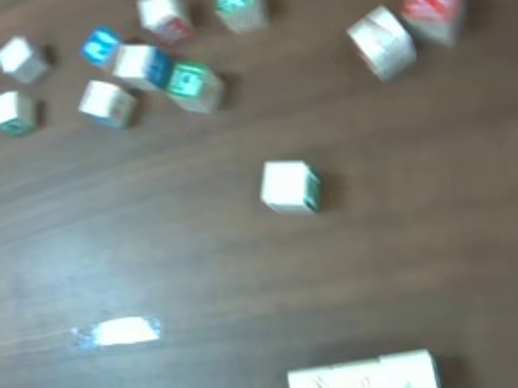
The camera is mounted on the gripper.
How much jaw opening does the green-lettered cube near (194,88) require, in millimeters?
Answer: About 46 millimeters
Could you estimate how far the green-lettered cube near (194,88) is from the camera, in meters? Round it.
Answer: About 0.47 meters
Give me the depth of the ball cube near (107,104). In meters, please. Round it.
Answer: About 0.50 meters
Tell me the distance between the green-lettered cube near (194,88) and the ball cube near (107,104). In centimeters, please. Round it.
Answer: About 9 centimeters
